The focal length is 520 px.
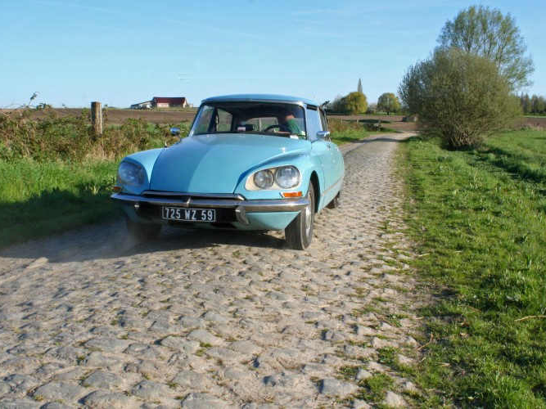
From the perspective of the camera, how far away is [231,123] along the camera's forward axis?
270 inches

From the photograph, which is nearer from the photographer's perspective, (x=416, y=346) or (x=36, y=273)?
(x=416, y=346)

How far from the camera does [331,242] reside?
6.37 meters

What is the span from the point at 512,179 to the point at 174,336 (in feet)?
44.5

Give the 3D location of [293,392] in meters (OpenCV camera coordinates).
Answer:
(0.11, 1.01, 2.81)

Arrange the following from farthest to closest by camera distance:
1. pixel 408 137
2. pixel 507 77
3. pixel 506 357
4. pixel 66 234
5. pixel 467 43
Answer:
1. pixel 467 43
2. pixel 408 137
3. pixel 507 77
4. pixel 66 234
5. pixel 506 357

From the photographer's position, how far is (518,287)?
4.53 metres

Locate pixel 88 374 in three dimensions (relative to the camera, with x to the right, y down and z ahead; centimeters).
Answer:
(-101, 93, 288)

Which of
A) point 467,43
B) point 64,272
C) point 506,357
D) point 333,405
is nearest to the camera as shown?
point 333,405

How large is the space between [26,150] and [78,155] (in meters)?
1.07

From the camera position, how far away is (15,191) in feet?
27.1

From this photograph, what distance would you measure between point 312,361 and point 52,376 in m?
1.47

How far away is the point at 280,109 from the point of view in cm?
679

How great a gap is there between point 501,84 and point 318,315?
106 feet

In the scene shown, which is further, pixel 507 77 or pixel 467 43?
pixel 467 43

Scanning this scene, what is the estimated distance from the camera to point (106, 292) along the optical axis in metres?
4.29

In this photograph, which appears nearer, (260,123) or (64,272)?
(64,272)

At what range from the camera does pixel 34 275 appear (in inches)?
194

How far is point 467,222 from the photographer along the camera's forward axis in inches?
292

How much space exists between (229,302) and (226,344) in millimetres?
782

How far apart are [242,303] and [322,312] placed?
63 cm

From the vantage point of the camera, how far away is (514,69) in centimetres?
5550

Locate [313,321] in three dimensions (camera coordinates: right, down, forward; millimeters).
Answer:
(293, 857, 3824)
